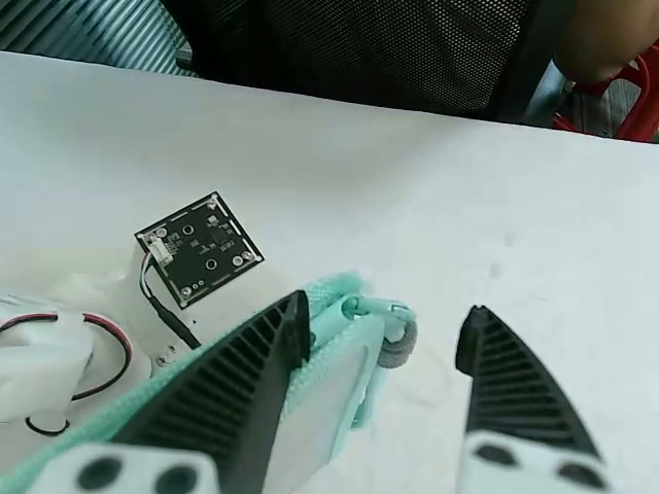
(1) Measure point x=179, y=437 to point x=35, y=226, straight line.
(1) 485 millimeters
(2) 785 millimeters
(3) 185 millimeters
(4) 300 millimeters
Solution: (4) 300 millimeters
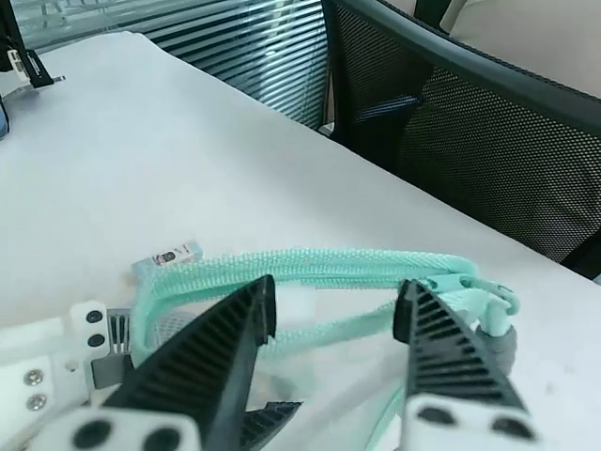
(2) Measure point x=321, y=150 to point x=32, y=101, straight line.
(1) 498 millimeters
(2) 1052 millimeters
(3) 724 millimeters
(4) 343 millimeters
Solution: (4) 343 millimeters
